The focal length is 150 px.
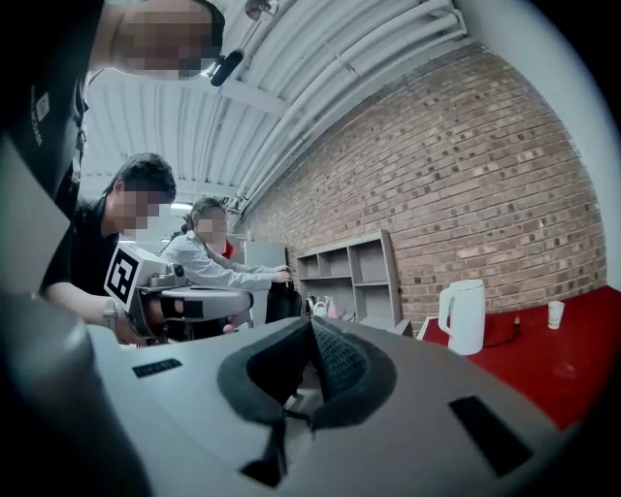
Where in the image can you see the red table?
[568,374]

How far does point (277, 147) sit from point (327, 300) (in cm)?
188.3

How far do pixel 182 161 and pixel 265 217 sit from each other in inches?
64.48

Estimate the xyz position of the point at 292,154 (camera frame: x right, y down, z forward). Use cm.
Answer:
(-22.7, -117.8, 170.5)

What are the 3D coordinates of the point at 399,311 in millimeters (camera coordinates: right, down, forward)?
(577, 420, 820)

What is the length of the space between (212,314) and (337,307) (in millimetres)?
1229

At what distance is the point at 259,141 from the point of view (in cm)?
170.0

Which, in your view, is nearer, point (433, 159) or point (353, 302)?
point (433, 159)

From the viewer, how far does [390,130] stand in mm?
840

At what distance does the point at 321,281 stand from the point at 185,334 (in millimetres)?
1269

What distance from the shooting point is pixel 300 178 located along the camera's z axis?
164.9cm

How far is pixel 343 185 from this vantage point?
3.898ft

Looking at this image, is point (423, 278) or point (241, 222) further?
point (241, 222)

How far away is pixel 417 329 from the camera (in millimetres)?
737

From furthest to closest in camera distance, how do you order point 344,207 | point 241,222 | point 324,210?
1. point 241,222
2. point 324,210
3. point 344,207

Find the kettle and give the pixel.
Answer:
(465,315)

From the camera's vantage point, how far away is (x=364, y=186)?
1.046m

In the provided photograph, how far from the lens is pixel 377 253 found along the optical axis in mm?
964

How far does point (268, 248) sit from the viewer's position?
5.394 ft
